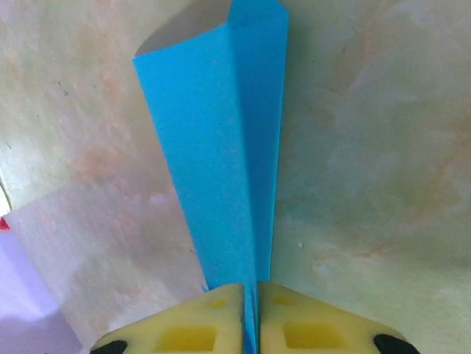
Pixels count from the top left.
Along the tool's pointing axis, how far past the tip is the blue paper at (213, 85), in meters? 0.027m
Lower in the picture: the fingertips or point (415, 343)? point (415, 343)
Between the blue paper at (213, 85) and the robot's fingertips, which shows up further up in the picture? the blue paper at (213, 85)
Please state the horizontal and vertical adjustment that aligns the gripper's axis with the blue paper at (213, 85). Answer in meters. 0.010m left; 0.050m up
